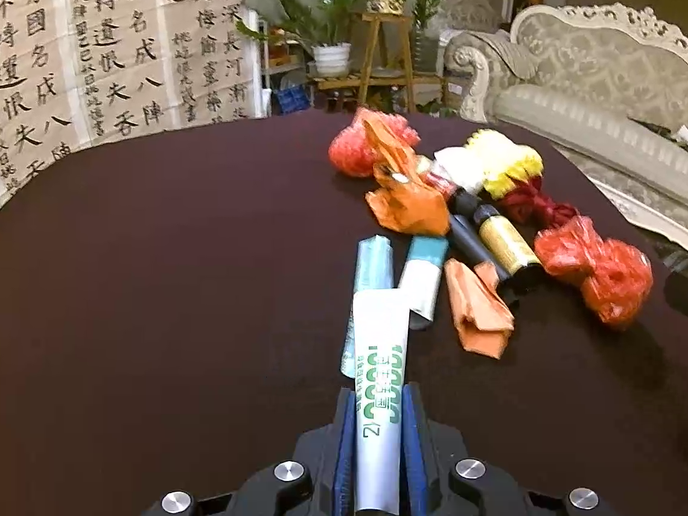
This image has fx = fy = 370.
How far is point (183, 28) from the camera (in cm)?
74.1
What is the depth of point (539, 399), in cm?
16.0
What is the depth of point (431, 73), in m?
1.354
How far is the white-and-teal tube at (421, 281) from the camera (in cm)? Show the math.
Actual size: about 2.2 cm
Edges: (400, 277), (439, 286)
Size in the image = sqrt((439 - 400)^2 + (286 - 277)^2) = 40 px
Distance = focal length * actual size / size in the image = 370 * 2.2 / 40 = 20.4 cm
